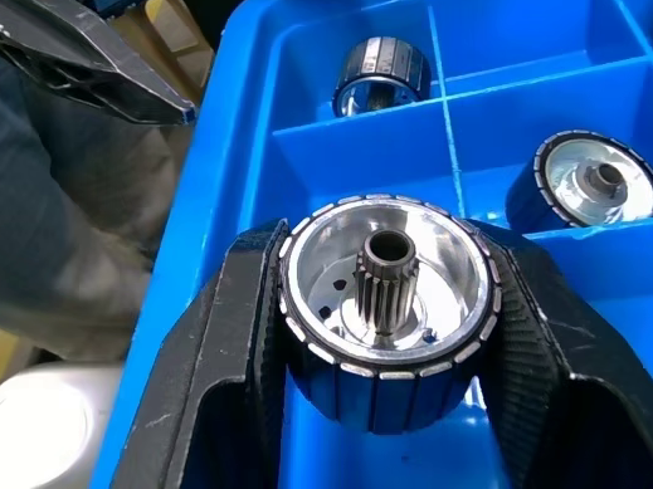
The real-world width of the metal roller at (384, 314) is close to 32 mm.
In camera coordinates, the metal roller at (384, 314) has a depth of 73 mm.
